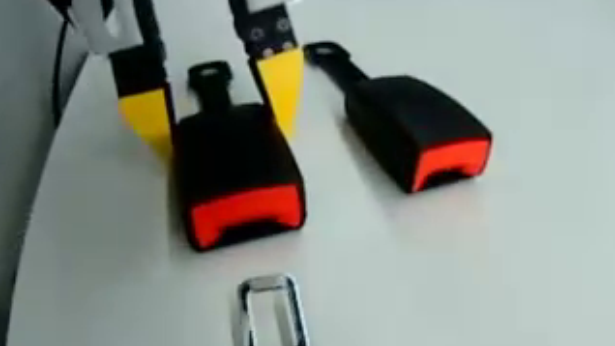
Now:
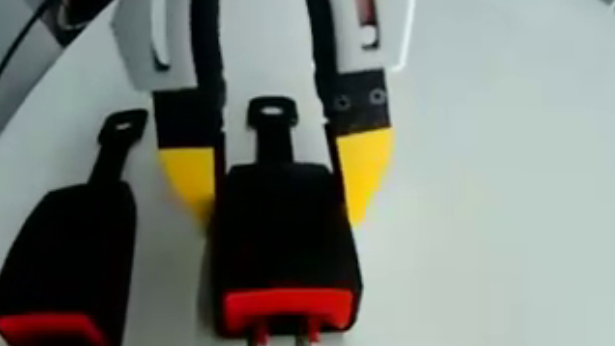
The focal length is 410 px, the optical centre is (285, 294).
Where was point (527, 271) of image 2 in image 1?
[563, 150]
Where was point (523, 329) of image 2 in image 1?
[575, 186]
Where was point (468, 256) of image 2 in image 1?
[522, 142]
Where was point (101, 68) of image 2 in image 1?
hidden
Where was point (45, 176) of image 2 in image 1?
hidden
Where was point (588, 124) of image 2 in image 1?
[566, 51]
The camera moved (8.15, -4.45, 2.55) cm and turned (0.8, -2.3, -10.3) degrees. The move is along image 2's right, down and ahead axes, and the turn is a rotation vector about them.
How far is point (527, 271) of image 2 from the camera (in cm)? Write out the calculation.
Match in image 1: (563, 150)
Lens distortion: too large to triangulate
Estimated depth: about 17.4 cm
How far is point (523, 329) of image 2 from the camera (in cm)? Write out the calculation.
Match in image 1: (575, 186)
Lens distortion: too large to triangulate
Estimated depth: about 15.8 cm
